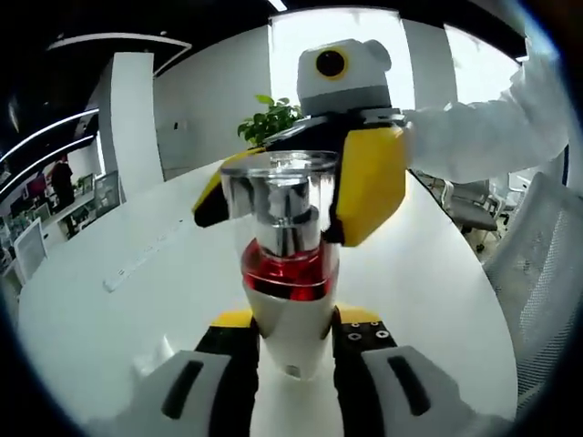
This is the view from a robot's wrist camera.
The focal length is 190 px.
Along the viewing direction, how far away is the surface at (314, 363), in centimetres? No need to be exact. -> about 10 centimetres
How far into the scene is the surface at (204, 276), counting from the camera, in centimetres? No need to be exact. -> about 24 centimetres
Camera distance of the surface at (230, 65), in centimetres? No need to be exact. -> about 197 centimetres
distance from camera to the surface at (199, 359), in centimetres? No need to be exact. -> about 5 centimetres
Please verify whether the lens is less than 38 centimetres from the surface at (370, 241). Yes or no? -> yes
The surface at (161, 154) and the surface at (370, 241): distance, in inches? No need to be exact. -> about 145 inches
